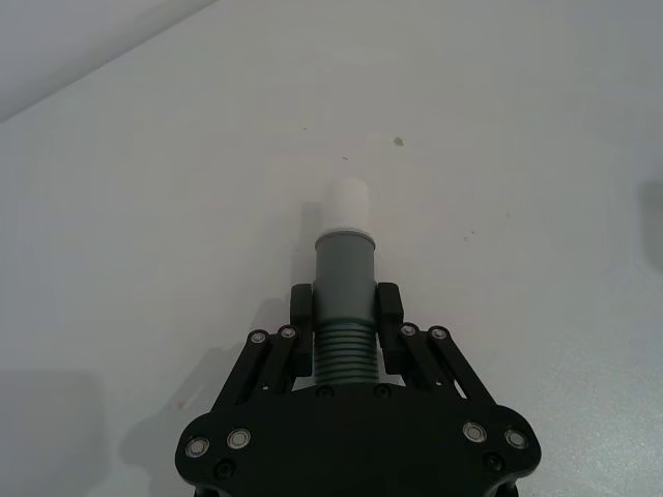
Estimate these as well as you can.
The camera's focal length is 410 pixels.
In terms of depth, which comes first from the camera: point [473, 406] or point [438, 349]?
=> point [473, 406]
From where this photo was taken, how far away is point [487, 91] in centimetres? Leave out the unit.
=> 24.3
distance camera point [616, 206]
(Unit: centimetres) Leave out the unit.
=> 21.4
